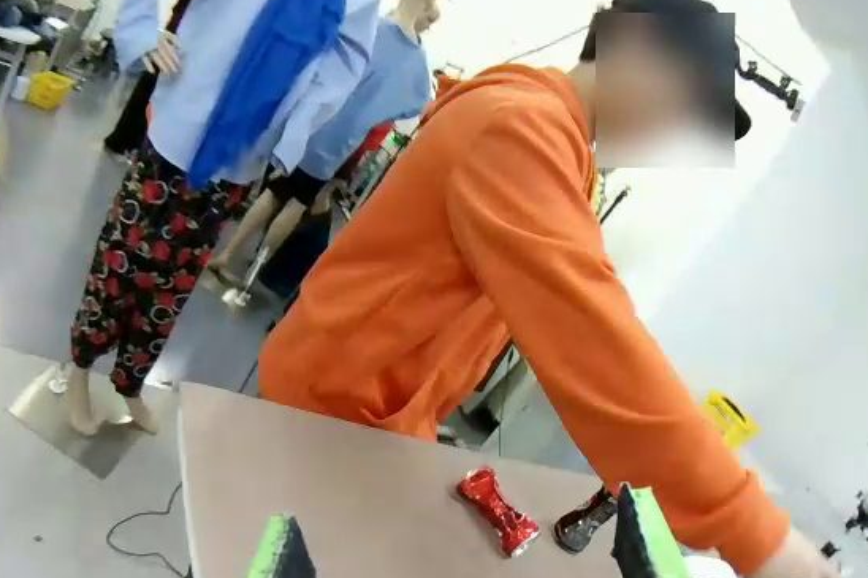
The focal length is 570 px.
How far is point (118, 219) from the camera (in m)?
1.112
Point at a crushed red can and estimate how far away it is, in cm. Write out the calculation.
Pixel: (515, 528)
Edge pixels: (468, 473), (526, 546)
Size in the image = √((526 - 468)² + (546 - 473)²) = 93 px
Physical size ≈ 12.0 cm
Distance from the camera = focal length · physical size / size in the image = 570 · 12.0 / 93 = 73.5 cm
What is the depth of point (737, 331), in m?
2.643
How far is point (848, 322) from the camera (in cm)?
293.0
